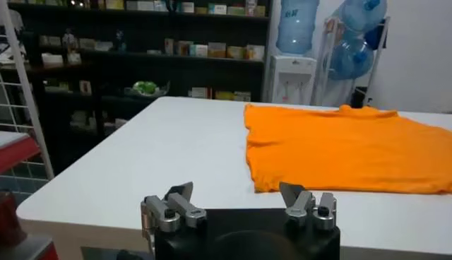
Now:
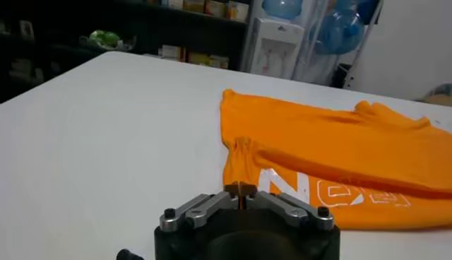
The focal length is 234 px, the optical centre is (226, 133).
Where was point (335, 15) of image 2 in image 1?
[344, 45]
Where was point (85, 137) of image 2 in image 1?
[162, 151]
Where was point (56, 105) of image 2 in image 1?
[139, 135]
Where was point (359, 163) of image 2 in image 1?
[355, 158]
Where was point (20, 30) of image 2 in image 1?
[80, 88]
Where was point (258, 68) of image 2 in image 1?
[279, 99]
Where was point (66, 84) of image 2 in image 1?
[139, 122]
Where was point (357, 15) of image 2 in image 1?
[364, 43]
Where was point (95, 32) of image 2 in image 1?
[137, 83]
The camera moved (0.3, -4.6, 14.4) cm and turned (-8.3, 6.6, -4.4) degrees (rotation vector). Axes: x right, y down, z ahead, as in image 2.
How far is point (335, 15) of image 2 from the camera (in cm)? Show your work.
In image 1: (344, 45)
Lens distortion: small
With the camera's turn undone = (344, 45) rotated by (8.3, -6.6, 4.4) degrees = (326, 18)
Shift in x = 326 - 335 = -9 px, too small to triangulate
Depth: about 150.0 cm
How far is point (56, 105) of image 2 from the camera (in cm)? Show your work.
In image 1: (139, 135)
Lens distortion: small
With the camera's turn undone = (139, 135) rotated by (8.3, -6.6, 4.4) degrees = (107, 92)
Shift in x = 107 - 56 = 51 px
Pixels from centre = 107 - 226 = -119 px
Depth = (focal length * move right - pixels from centre * move ahead) / shift = (234 * 0.3 - (-119) * 14.4) / 51 = (70.2 - (-1713.6)) / 51 = 1783.8 / 51 = 35.0 cm
